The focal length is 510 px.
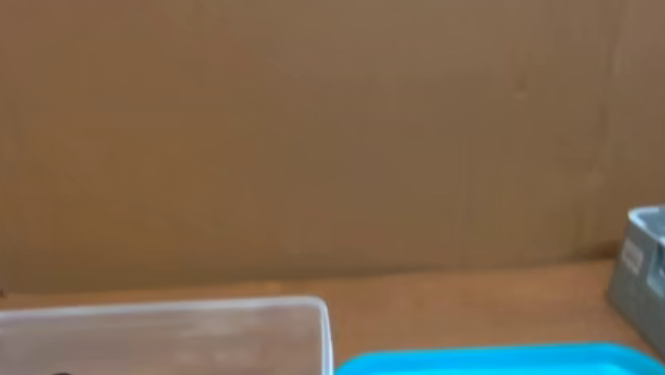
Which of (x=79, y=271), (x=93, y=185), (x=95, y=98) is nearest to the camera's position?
(x=95, y=98)

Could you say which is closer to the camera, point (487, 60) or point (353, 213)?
point (487, 60)

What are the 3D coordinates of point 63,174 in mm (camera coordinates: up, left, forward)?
(16, 338, 644)

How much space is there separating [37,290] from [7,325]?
0.304 meters

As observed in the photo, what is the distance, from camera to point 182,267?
0.682m

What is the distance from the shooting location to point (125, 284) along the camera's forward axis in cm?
69.8

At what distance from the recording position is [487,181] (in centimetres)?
61.9

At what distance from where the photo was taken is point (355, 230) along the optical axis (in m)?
0.647

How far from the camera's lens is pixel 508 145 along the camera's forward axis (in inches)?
23.70

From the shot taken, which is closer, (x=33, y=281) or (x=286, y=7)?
(x=286, y=7)

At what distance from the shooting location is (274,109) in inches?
23.45

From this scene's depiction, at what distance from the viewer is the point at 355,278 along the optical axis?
659 millimetres

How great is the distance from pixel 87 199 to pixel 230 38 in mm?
283

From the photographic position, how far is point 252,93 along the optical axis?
590 millimetres

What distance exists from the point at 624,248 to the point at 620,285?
44 millimetres

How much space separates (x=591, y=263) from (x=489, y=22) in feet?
1.102

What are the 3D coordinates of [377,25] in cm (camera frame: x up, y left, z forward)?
(17.1, -4.8, 55.8)

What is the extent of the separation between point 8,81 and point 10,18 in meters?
0.072

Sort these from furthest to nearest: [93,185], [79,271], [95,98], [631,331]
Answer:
[79,271] → [93,185] → [95,98] → [631,331]

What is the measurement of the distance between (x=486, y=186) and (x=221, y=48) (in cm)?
34.7

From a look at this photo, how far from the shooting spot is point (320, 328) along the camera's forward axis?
430 mm

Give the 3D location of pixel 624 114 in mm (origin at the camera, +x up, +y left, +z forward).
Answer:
(84, -335, 590)
